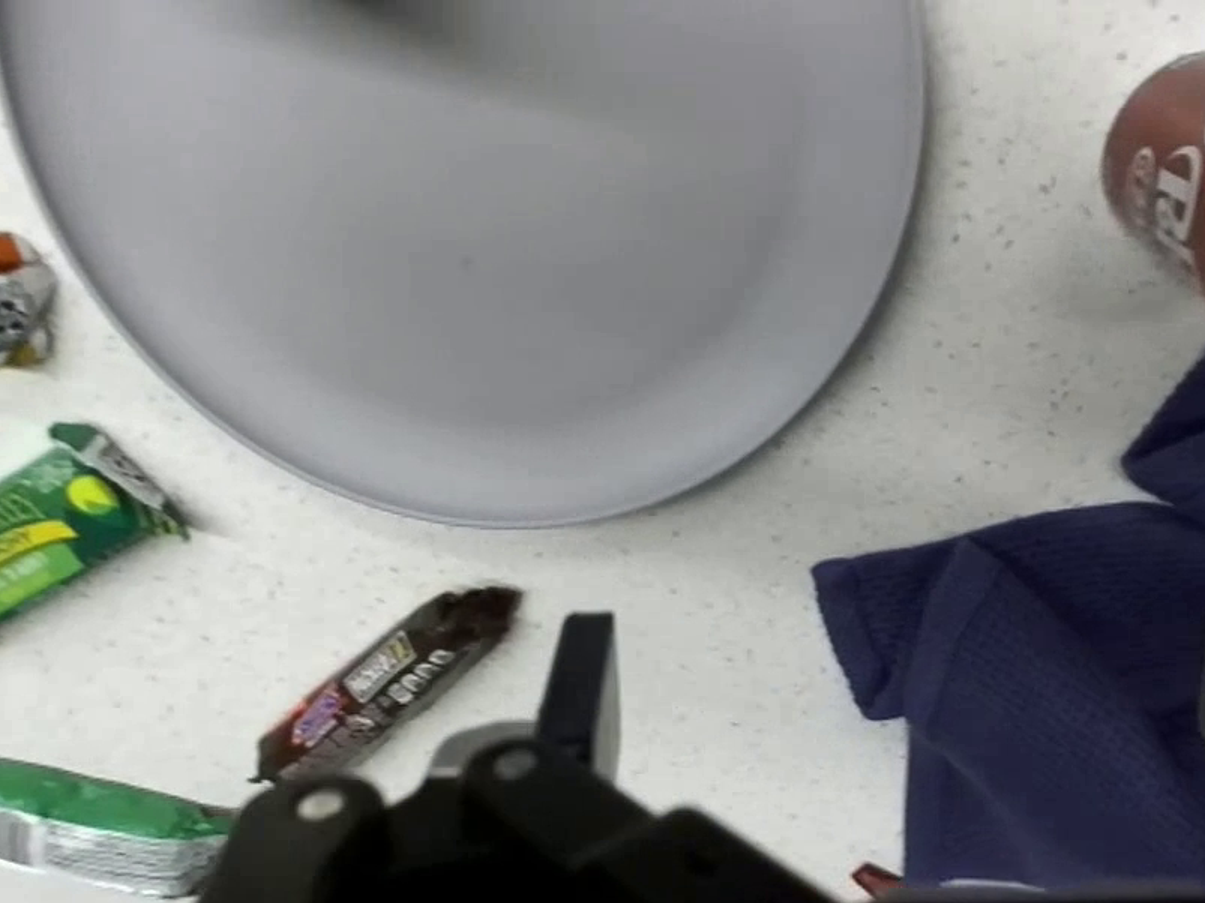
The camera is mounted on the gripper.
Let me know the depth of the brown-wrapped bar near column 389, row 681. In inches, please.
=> 16.0 in
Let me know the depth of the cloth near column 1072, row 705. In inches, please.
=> 13.8 in
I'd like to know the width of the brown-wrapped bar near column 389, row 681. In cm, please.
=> 3.2 cm
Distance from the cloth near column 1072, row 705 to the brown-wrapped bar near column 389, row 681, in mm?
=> 240 mm
